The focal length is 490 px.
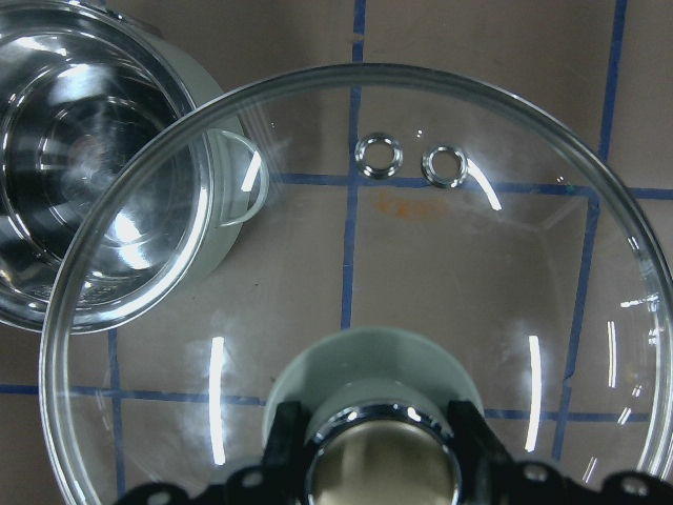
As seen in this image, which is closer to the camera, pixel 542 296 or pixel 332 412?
pixel 332 412

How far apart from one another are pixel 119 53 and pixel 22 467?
0.467m

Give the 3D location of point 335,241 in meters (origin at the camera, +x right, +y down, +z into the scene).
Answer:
(-0.007, -0.008, 0.477)

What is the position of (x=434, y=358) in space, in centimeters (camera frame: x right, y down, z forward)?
(2.9, 3.4, 15.1)

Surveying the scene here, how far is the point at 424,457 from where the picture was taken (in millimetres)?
125

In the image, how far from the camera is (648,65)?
441 millimetres

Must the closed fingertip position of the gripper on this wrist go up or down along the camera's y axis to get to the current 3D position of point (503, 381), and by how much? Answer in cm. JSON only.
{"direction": "down", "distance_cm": 7.5}

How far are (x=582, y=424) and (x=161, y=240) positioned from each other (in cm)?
45.7

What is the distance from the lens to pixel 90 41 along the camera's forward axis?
361 mm

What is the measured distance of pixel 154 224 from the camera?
1.375ft

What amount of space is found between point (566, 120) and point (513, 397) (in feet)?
0.929

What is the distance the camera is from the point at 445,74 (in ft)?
0.589

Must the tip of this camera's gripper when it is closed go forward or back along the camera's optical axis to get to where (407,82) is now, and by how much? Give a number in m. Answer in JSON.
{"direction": "forward", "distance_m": 0.019}

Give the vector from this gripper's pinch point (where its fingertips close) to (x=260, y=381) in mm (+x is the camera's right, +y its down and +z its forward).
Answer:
(-86, 60, 281)

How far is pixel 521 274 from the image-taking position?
467 millimetres

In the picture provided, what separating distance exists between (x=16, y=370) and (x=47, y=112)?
0.930ft

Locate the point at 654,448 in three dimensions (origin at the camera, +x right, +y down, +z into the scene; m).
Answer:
(0.121, 0.078, 0.188)

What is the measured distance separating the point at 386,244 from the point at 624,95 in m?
0.258

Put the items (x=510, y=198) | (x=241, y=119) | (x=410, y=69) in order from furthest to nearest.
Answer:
(x=510, y=198) > (x=241, y=119) > (x=410, y=69)

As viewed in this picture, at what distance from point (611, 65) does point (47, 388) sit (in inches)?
19.40

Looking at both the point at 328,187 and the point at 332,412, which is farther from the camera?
the point at 328,187

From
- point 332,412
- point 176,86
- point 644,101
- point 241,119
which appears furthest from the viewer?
point 644,101

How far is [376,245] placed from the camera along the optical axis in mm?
471

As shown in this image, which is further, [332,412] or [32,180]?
[32,180]

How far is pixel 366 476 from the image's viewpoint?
124 millimetres

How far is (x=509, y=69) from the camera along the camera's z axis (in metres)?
0.446

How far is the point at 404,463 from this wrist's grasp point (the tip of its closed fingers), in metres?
0.036
